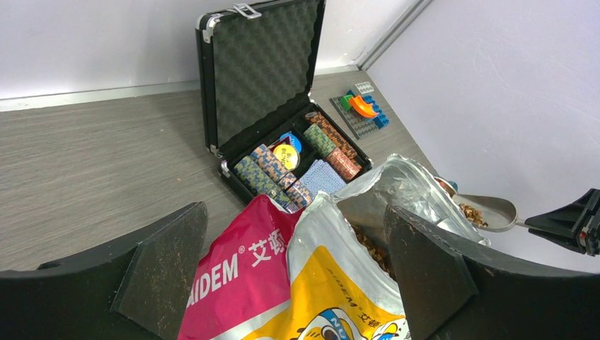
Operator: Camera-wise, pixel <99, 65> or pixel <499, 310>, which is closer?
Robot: pixel <499, 310>
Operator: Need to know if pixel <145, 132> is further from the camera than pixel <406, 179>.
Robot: Yes
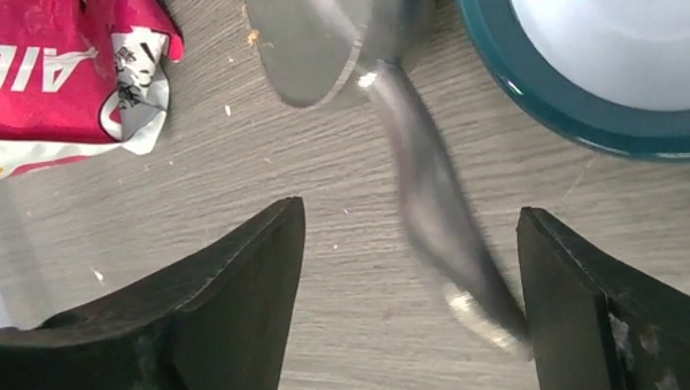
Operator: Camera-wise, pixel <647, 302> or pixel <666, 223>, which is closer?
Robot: pixel <647, 302>
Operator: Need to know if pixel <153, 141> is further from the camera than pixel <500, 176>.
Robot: Yes
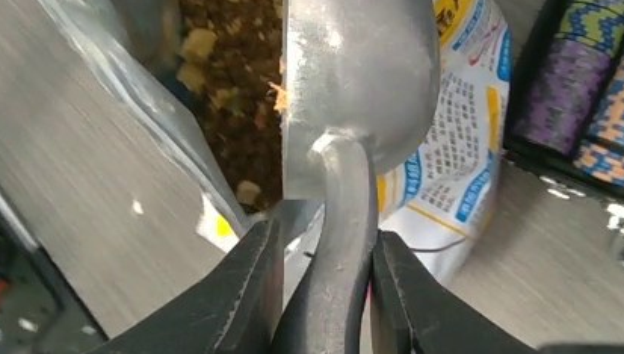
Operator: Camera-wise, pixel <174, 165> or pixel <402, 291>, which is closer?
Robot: pixel <402, 291>
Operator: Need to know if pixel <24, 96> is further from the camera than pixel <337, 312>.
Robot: Yes
